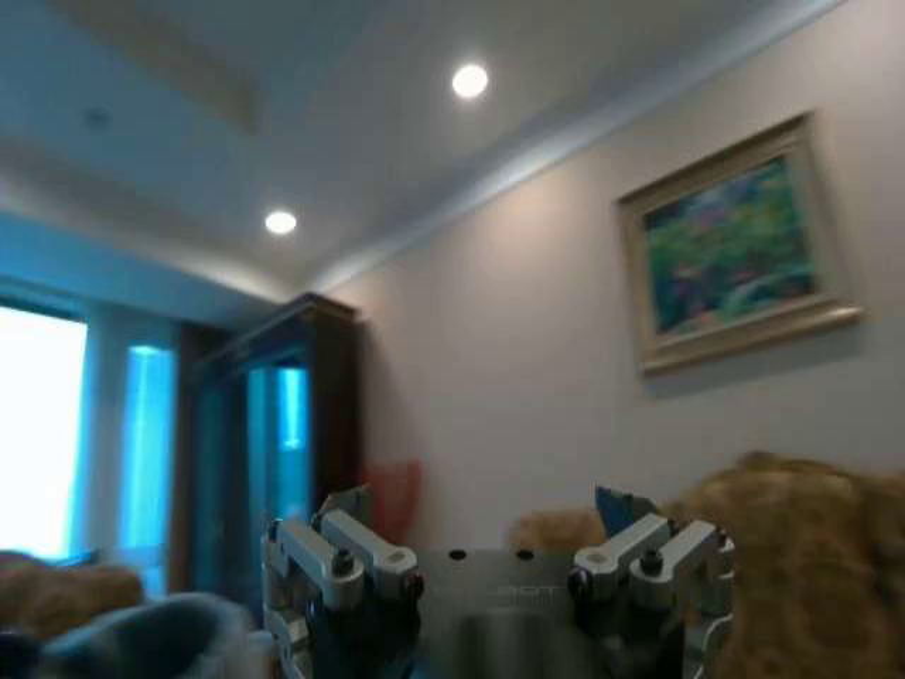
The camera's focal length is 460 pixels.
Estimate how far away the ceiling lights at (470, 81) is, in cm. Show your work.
True span: about 18.6 cm
Endpoints: (451, 81), (488, 81)
Span in pixels = 488 - 451 = 37 px
Depth = focal length * true span / span in pixels = 460 * 18.6 / 37 = 231.2 cm
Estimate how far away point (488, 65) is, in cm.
224.9
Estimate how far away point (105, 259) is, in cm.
278.5
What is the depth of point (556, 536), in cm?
192.6
